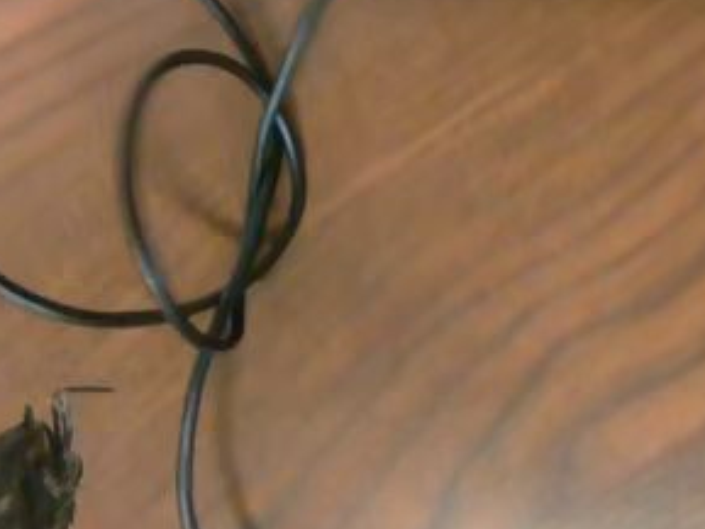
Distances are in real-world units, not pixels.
How far does the point at (474, 527) sit from the point at (157, 427)? Tell me briefly.
Somewhere around 112 mm.
How much distance separates the camera from the point at (474, 527)? Tell me briefly.
256 mm.
How far off is the point at (676, 23) from whoever took this picture? Tell me briefly.
The depth is 240 mm.
Which one is deeper in the image, the point at (676, 247) or the point at (157, 427)? Tell me briefly.
That's the point at (157, 427).
Distance of the point at (613, 398) from the lens? Tell me briefly.
245 mm from the camera.
